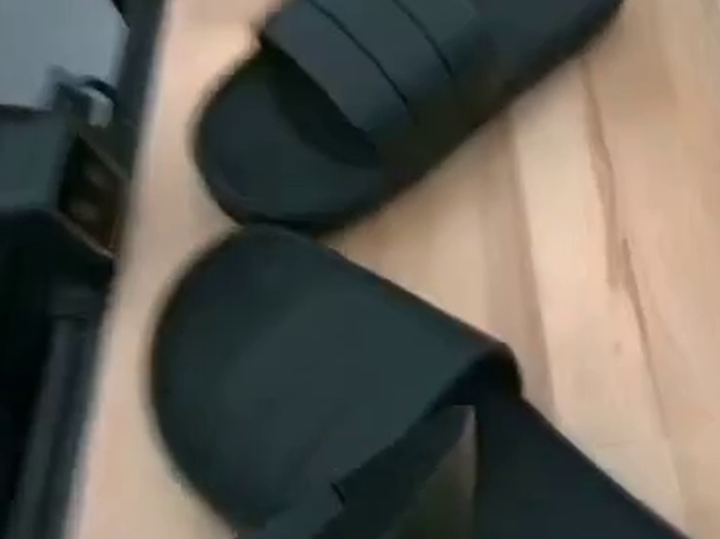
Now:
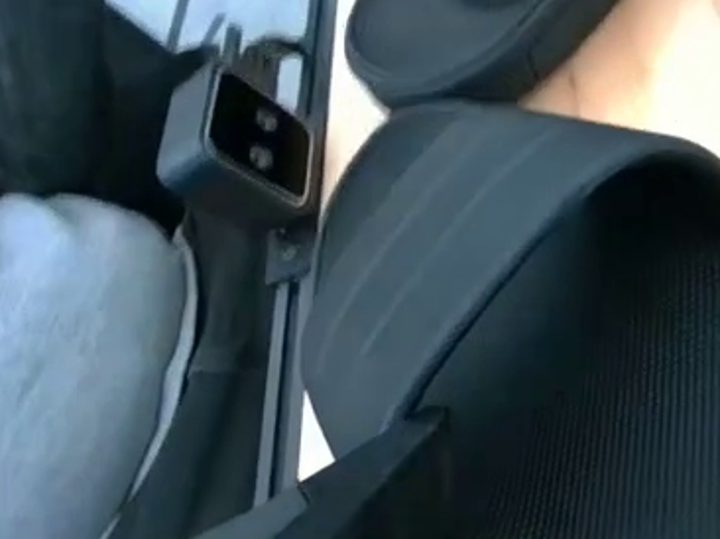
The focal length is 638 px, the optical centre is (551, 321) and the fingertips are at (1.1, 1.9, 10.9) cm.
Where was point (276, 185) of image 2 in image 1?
[92, 238]
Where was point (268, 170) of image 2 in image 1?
[89, 224]
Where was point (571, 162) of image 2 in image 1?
[438, 355]
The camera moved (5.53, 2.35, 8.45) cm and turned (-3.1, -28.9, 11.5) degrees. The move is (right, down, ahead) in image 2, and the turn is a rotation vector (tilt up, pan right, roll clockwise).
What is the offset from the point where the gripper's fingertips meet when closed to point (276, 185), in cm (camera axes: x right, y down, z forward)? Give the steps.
Match in image 1: (92, 238)
Lens distortion: small
With the camera's turn undone = (92, 238) rotated by (3.1, 28.9, -11.5) degrees = (463, 269)
Parallax in x = 463 - 276 = 187 px
Pixels from centre = 463 - 551 = -88 px
Depth = (focal length · move right - pixels from centre · move ahead) / parallax = (638 · 5.53 - (-88) · 8.45) / 187 = (3528.14 - (-743.6)) / 187 = 4271.74 / 187 = 22.8 cm
Right of the camera = (x - centre x) · depth / focal length = (276 - 551) · 22.8 / 638 = -9.8 cm
Down from the camera = (y - centre y) · depth / focal length = (185 - 321) · 22.8 / 638 = -4.9 cm
Offset = (right, down, depth) - fingertips = (-9.8, -4.9, 22.8) - (1.1, 1.9, 10.9) = (-10.9, -6.8, 11.9) cm
Would closing now pinch that exact spot? no
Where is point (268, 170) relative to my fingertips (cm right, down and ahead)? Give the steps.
Match in image 1: (89, 224)
Lens distortion: small
With the camera's turn undone = (89, 224) rotated by (3.1, 28.9, -11.5) degrees = (459, 258)
Parallax in x = 459 - 268 = 191 px
Pixels from centre = 459 - 551 = -92 px
Depth = (focal length · move right - pixels from centre · move ahead) / parallax = (638 · 5.53 - (-92) · 8.45) / 191 = (3528.14 - (-777.4)) / 191 = 4305.54 / 191 = 22.5 cm
Right of the camera = (x - centre x) · depth / focal length = (268 - 551) · 22.5 / 638 = -10.0 cm
Down from the camera = (y - centre y) · depth / focal length = (170 - 321) · 22.5 / 638 = -5.3 cm
Offset = (right, down, depth) - fingertips = (-10.0, -5.3, 22.5) - (1.1, 1.9, 10.9) = (-11.1, -7.2, 11.6) cm
Would closing now pinch that exact spot? no
